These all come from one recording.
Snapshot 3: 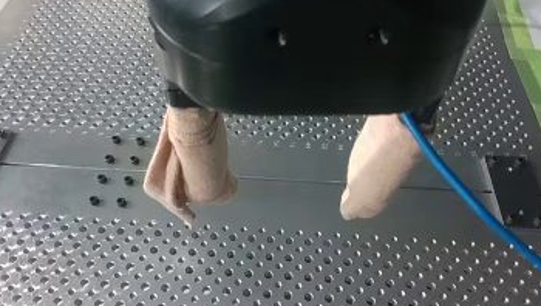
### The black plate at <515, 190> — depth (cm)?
53.5

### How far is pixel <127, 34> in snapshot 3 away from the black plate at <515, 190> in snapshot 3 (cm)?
57.0

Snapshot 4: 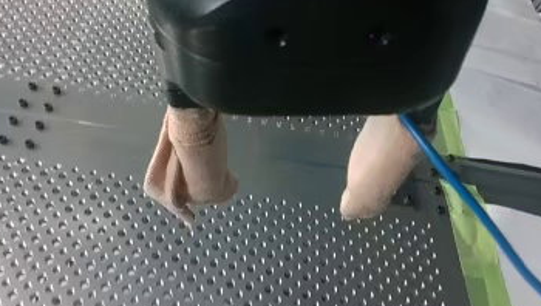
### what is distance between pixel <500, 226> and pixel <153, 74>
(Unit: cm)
49.3

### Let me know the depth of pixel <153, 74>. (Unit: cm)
64.4

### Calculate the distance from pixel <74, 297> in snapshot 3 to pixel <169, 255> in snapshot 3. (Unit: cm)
9.6

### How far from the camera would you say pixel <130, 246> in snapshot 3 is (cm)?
48.5

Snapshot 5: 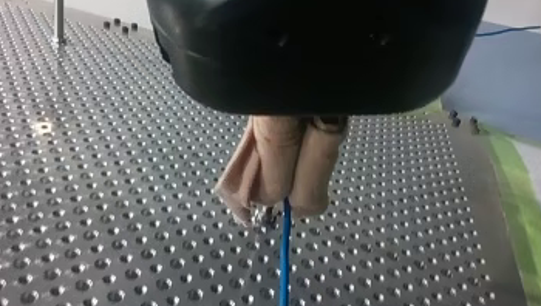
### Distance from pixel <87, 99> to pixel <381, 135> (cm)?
33.0

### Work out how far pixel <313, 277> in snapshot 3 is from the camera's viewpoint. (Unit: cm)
46.7

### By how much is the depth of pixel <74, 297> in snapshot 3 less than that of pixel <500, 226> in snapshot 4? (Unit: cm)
14.7

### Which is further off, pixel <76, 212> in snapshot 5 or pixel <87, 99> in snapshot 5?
pixel <87, 99> in snapshot 5

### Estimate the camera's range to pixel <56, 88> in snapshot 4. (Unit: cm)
59.5

